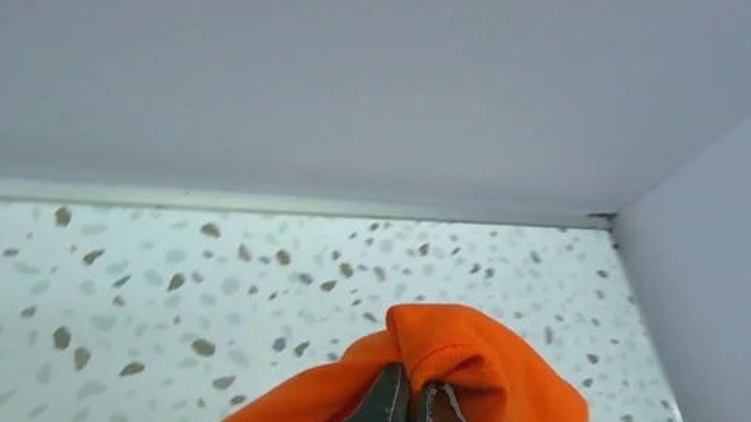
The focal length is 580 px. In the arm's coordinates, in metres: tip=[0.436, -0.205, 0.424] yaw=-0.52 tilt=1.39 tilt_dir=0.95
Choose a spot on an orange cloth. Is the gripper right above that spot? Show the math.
Orange cloth: at (436, 342)
Spot straight below the gripper: (416, 376)
Gap right in the image ≈ -0.004 m
Gap up in the image ≈ 0.001 m
Image right, in the arm's axes = (cos(yaw), sin(yaw)) = (cos(-0.52), sin(-0.52)) = (0.868, -0.497)
Image up, in the arm's axes = (-sin(yaw), cos(yaw)) = (0.497, 0.868)
Move = gap right · image right + gap up · image up = -0.004 · (0.868, -0.497) + 0.001 · (0.497, 0.868) = (-0.003, 0.003) m
New position = tip + move = (0.436, -0.205) + (-0.003, 0.003) = (0.433, -0.202) m
Length of the move = √((-0.003)² + 0.003²) = 0.004 m
Lined up (within 0.02 m)? 0.004 < 0.02, so yes
